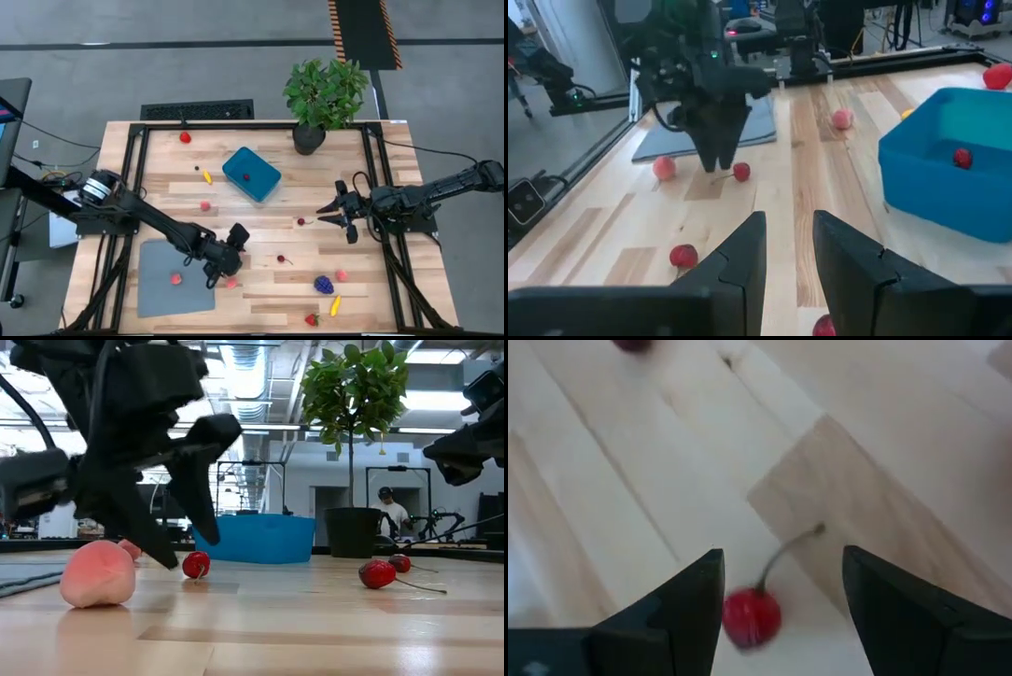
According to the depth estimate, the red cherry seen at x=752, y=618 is 4.5 in from the camera.
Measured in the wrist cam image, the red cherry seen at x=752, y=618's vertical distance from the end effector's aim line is 0.8 in down.
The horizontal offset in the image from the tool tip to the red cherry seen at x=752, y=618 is 0.4 in left.
